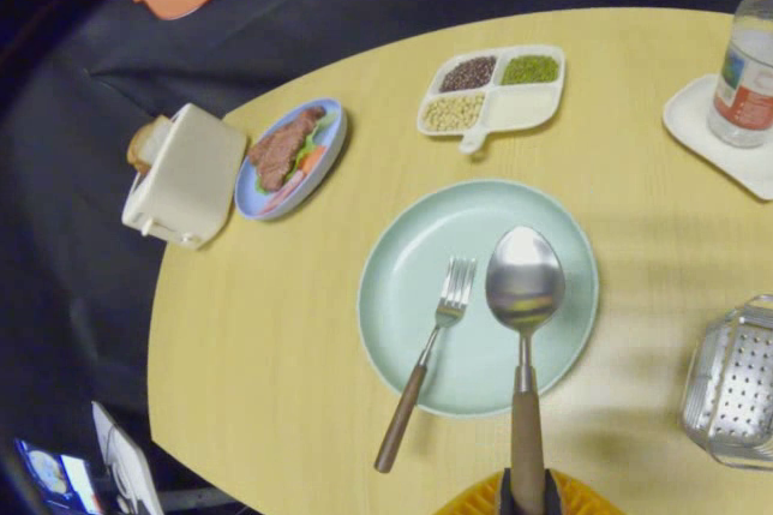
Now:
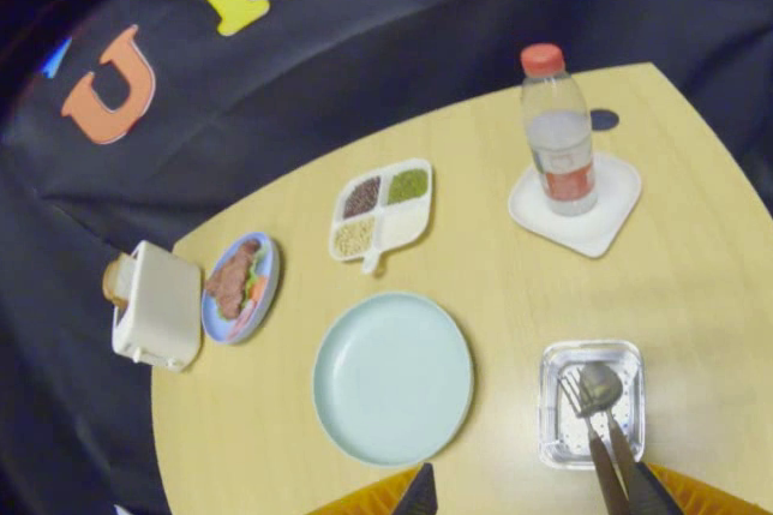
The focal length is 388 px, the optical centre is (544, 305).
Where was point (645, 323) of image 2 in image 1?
out of view
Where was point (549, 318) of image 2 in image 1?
[698, 256]
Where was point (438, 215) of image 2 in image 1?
[568, 107]
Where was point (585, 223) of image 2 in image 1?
[752, 160]
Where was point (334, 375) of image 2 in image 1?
[393, 269]
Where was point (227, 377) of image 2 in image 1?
[251, 259]
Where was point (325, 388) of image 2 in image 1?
[378, 284]
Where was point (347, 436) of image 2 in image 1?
[387, 345]
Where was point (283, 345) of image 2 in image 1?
[328, 228]
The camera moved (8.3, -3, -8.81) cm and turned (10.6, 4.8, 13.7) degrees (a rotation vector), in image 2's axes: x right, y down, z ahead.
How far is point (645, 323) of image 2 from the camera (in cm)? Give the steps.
Match in image 1: out of view, so can't triangulate
Estimated depth ≈ 36.1 cm
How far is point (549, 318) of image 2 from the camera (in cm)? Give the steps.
Match in image 1: (698, 256)
Lens distortion: too large to triangulate
Estimated depth ≈ 38.3 cm
